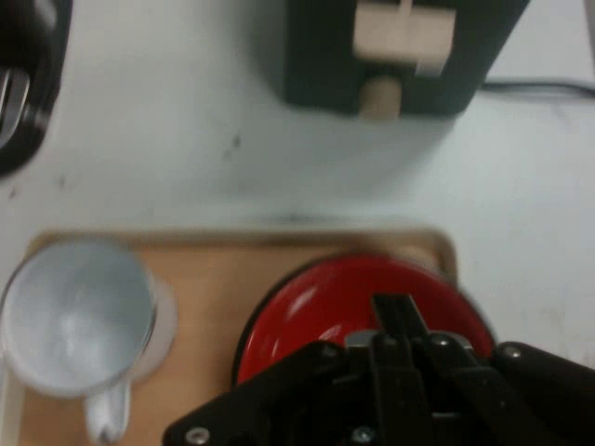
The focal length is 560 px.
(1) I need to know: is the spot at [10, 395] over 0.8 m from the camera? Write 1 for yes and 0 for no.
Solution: 0
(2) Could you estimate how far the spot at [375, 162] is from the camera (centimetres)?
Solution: 43 cm
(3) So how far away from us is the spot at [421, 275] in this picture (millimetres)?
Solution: 360 mm
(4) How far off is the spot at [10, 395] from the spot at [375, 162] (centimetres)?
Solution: 30 cm
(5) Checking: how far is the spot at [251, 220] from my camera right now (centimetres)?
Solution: 42 cm
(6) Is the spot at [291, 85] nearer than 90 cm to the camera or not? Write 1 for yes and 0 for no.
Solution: 1
